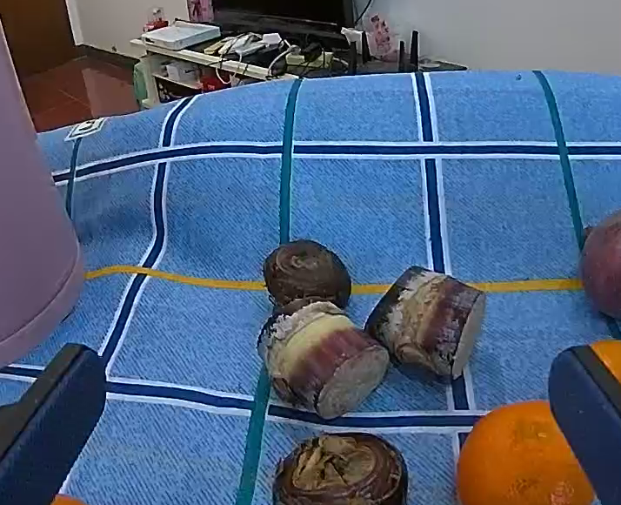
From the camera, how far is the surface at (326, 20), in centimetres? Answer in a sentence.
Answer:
The distance from the camera to the surface at (326, 20) is 165.9 cm.
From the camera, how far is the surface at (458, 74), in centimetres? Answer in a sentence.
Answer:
The surface at (458, 74) is at a depth of 31.1 cm.
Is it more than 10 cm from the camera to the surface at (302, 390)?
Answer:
yep
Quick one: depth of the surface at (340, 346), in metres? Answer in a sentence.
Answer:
The range from the camera to the surface at (340, 346) is 0.189 m.
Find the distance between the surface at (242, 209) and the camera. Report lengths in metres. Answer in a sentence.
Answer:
The surface at (242, 209) appears at a camera distance of 0.291 m.
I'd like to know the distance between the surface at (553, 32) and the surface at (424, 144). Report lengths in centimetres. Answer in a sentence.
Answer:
The 3D distance between the surface at (553, 32) and the surface at (424, 144) comes to 124.0 cm.
